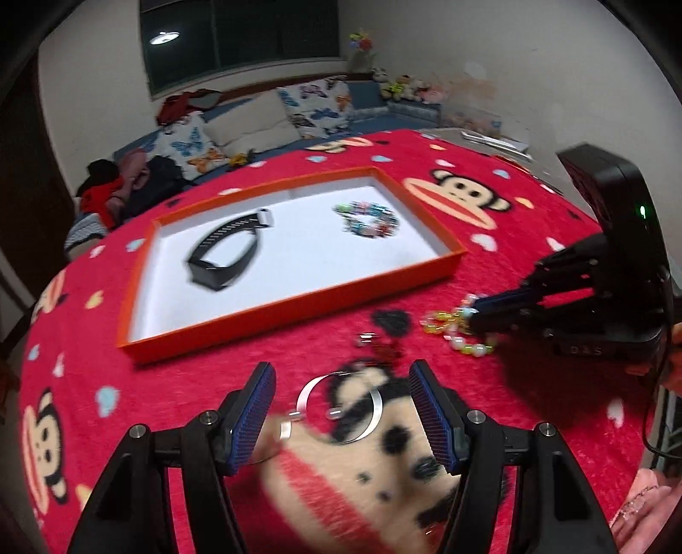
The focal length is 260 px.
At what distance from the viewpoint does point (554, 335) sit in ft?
0.373

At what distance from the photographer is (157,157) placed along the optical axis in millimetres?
1044

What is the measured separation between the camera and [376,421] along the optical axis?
0.147 m

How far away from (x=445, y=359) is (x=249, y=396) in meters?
0.137

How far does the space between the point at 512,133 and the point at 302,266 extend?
203.4 centimetres

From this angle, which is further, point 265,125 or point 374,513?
point 265,125

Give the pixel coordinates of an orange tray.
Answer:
[264, 315]

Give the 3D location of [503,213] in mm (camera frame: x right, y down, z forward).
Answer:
(226, -116, 302)

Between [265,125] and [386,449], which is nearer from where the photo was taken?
[386,449]

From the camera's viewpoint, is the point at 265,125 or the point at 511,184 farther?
the point at 265,125

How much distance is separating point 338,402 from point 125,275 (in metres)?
0.297

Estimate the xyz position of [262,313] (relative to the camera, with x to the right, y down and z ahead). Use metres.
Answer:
(-0.054, 0.012, 0.173)

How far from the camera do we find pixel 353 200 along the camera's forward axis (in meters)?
0.309

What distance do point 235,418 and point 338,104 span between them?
2.136m

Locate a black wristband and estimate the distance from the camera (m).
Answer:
(226,256), 0.247 m

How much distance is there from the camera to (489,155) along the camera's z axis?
1.455ft

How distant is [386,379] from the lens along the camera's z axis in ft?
0.544

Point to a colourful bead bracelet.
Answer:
(369, 220)

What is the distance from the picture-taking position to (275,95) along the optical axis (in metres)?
1.363

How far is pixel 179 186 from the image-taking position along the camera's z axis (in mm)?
1046
